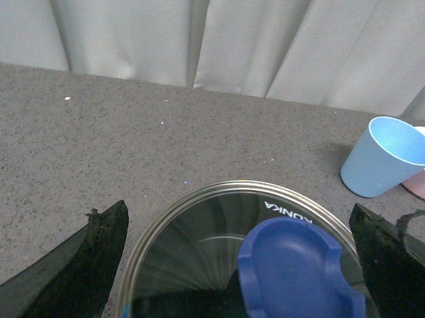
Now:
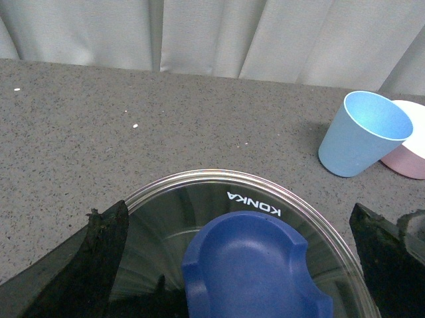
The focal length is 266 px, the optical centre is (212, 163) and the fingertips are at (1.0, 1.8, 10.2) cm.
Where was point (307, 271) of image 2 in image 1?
[340, 272]
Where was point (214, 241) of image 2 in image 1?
[263, 240]
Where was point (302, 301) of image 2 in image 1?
[337, 296]
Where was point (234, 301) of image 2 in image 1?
[280, 292]
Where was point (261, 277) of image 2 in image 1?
[302, 274]
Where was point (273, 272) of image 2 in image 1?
[312, 270]
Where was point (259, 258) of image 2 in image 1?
[299, 257]
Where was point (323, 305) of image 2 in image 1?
[356, 300]
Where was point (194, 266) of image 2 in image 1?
[248, 259]
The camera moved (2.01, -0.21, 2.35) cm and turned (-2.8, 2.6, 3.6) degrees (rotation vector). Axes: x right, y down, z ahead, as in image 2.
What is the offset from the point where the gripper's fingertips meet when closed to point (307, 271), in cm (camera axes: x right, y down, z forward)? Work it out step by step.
Match in image 1: (340, 272)
Lens distortion: small
Without the rotation = (340, 272) rotated by (2.8, -2.6, -3.6) degrees = (329, 248)
Parallax in y = 248 − 271 = -23 px
Pixels from centre = 248 − 163 = 85 px
Depth = (focal length × move down − pixels from centre × move ahead) / parallax = (266 × (-0.21) − 85 × 2.35) / (-23) = (-55.86 − 199.75) / (-23) = -255.61 / (-23) = 11.1 cm
Right of the camera = (x − centre x) × depth / focal length = (307 − 212) × 11.1 / 266 = 4.0 cm
Down from the camera = (y − centre y) × depth / focal length = (271 − 163) × 11.1 / 266 = 4.5 cm
From the fingertips = (right, down, depth) − fingertips = (4.0, 4.5, 11.1) − (1.0, 1.8, 10.2) = (3.0, 2.7, 0.9) cm
Would the fingertips close on that exact spot? no
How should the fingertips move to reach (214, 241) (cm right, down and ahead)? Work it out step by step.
Match in image 1: (263, 240)
Lens distortion: small
Without the rotation = (263, 240) rotated by (2.8, -2.6, -3.6) degrees = (254, 223)
Parallax in x = 254 − 214 = 40 px
Pixels from centre = 254 − 212 = 42 px
Depth = (focal length × move right − pixels from centre × move ahead) / parallax = (266 × 2.01 − 42 × 2.35) / 40 = (534.66 − 98.7) / 40 = 435.96 / 40 = 10.9 cm
Right of the camera = (x − centre x) × depth / focal length = (214 − 212) × 10.9 / 266 = 0.1 cm
Down from the camera = (y − centre y) × depth / focal length = (241 − 163) × 10.9 / 266 = 3.2 cm
From the fingertips = (right, down, depth) − fingertips = (0.1, 3.2, 10.9) − (1.0, 1.8, 10.2) = (-0.9, 1.4, 0.7) cm
Would the fingertips close on that exact spot? maybe
